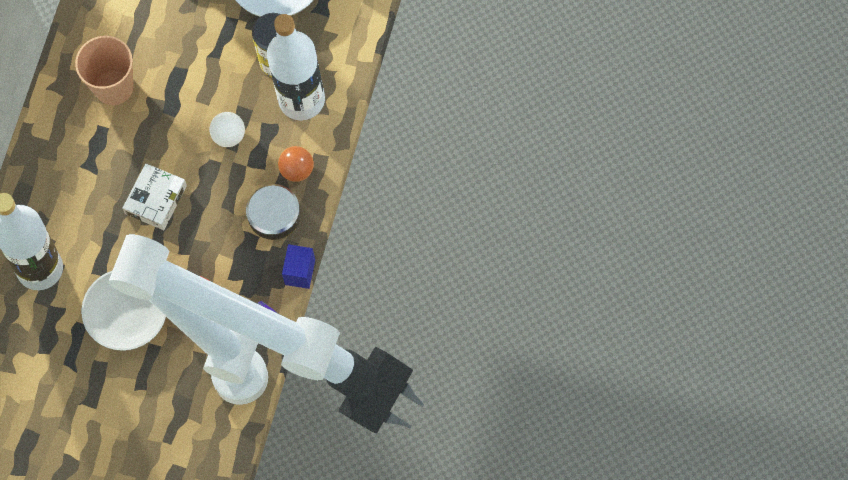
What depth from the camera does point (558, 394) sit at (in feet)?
17.017

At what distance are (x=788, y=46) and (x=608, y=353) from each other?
73.5 cm

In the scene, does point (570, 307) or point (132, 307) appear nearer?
point (132, 307)

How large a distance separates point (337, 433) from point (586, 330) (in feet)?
1.701

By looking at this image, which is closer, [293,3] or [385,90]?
[293,3]

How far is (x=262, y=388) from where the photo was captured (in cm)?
423.1

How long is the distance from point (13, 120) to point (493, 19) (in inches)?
38.57

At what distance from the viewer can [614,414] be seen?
5168mm

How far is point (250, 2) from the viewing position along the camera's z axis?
175.72 inches

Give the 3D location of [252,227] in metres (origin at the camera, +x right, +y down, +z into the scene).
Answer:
(-0.273, -0.020, 4.322)

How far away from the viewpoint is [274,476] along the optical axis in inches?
203.11

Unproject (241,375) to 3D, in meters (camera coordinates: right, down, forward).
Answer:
(-0.276, 0.205, 4.108)

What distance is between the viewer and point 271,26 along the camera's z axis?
4.328m

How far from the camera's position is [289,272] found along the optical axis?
4.259m

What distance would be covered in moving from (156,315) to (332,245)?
1052 mm

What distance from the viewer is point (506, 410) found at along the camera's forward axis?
203.98 inches

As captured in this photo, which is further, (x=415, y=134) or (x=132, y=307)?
(x=415, y=134)
